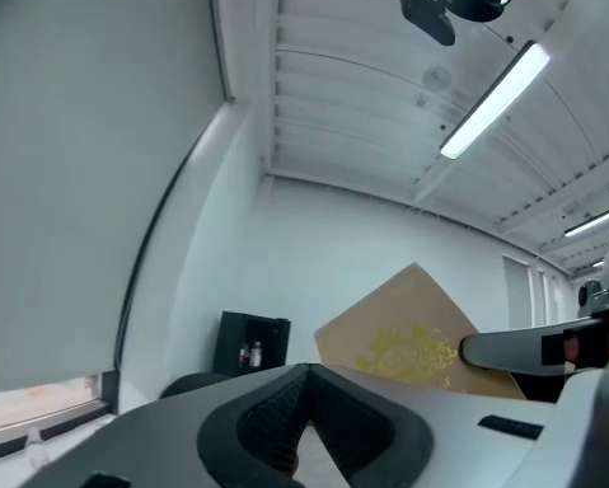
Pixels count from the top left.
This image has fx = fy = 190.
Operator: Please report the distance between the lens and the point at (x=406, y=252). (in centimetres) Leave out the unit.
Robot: 233.0
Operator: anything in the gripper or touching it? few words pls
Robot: tan board with yellow print, at the right-hand finger
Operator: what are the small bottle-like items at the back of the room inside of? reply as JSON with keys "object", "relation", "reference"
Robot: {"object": "small bottle-like items", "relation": "in", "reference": "black open-fronted cabinet or mini fridge"}
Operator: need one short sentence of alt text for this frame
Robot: Upward-tilted wrist camera view of a white room with a corrugated ceiling, strip lights and a tan panel with a yellow design.
